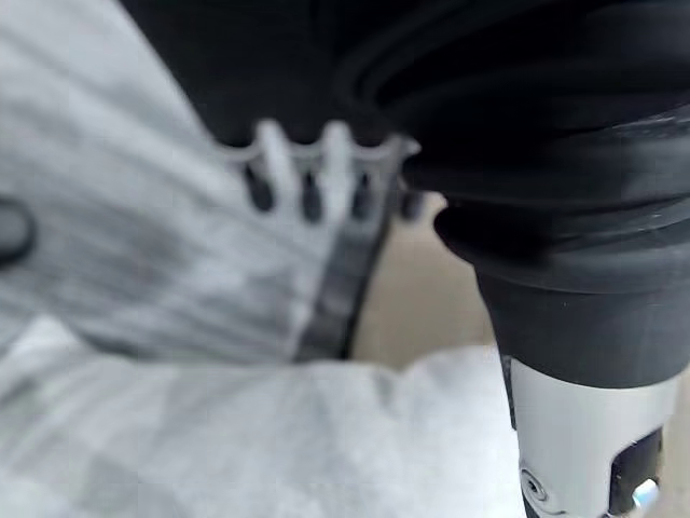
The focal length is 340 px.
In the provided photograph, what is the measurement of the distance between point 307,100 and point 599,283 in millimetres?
100

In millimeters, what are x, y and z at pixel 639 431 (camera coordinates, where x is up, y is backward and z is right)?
(-42, -92, 79)

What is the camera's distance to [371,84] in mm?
77

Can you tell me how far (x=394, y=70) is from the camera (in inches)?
2.64

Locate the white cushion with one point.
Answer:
[270, 431]

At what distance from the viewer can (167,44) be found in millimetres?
95

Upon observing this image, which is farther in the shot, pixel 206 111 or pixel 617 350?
pixel 206 111

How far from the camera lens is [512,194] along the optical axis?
0.066 metres

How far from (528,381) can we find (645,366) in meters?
0.028

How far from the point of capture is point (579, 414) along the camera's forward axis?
0.094 meters

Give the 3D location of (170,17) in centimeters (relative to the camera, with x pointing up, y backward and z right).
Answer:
(6.5, -8.5, -4.6)

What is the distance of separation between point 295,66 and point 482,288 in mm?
83

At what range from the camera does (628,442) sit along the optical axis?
0.310 ft

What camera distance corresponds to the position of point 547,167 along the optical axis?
6.0cm

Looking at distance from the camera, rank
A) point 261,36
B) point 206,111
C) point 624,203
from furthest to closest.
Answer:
point 206,111, point 261,36, point 624,203

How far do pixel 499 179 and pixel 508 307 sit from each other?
39 millimetres

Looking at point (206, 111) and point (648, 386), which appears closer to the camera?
point (648, 386)

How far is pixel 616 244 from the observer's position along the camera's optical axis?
67mm
